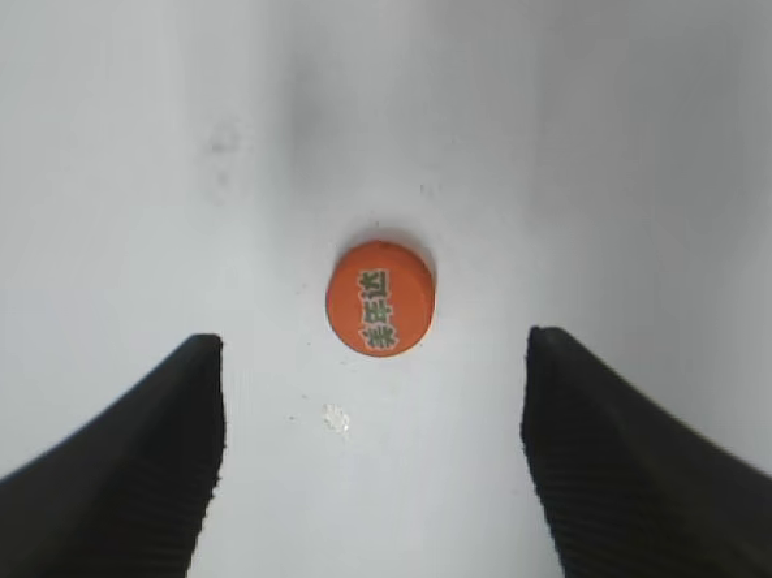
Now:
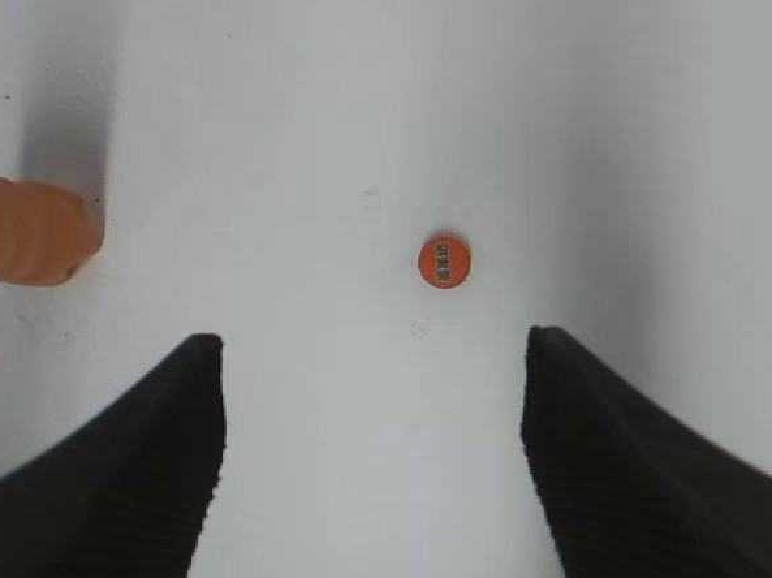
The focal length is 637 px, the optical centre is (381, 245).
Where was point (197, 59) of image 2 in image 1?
out of view
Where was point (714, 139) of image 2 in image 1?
out of view
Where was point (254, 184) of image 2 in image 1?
out of view
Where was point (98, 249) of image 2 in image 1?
out of view
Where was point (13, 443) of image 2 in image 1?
out of view
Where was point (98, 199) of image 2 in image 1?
out of view
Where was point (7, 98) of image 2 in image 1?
out of view
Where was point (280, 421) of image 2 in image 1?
hidden
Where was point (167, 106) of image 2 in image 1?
out of view
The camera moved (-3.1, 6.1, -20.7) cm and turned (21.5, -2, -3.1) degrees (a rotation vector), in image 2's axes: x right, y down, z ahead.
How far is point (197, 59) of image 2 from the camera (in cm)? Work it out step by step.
Match in image 1: out of view, so can't triangulate
Estimated depth ≈ 38.8 cm
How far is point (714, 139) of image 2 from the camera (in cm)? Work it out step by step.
Match in image 1: out of view, so can't triangulate
Estimated depth ≈ 33.9 cm
